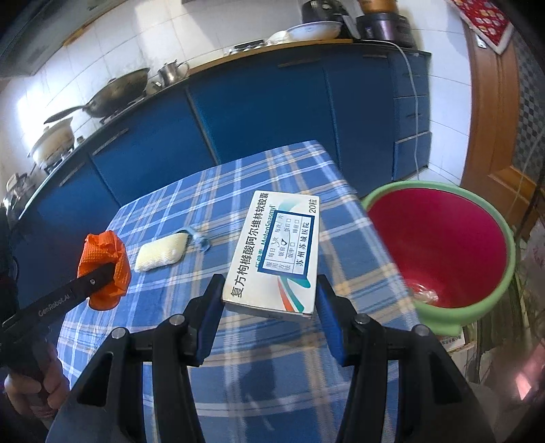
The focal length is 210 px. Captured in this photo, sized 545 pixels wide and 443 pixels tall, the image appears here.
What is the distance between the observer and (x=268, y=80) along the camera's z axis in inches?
21.62

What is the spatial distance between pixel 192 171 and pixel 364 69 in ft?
2.59

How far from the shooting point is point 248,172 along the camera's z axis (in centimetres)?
39.1

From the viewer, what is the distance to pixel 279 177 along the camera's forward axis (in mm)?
344

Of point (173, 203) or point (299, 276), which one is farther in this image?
point (173, 203)

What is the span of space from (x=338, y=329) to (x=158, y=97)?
2.215 feet

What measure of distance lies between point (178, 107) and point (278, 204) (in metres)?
0.57

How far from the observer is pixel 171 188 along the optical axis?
46.0 cm

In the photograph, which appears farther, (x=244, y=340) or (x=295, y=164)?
(x=295, y=164)

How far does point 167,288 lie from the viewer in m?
0.23

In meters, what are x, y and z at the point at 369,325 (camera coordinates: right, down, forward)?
(0.040, 0.040, 0.070)

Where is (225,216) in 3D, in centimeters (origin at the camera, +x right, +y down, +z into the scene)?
(-6.6, -1.3, 30.4)

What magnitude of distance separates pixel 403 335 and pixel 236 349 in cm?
14.0

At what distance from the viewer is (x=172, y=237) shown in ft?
0.89

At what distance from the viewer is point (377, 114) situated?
0.76 m

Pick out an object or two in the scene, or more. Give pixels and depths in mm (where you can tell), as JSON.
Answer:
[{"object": "table", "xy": [272, 368], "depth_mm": 138}, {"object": "wooden door", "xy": [494, 136]}, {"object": "pale yellow sponge", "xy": [161, 252], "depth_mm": 255}, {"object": "wok", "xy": [112, 98], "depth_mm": 502}, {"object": "white medicine box", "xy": [277, 252], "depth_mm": 121}]

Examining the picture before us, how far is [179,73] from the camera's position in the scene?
2.376ft

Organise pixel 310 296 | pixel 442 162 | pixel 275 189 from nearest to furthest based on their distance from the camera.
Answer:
1. pixel 310 296
2. pixel 275 189
3. pixel 442 162
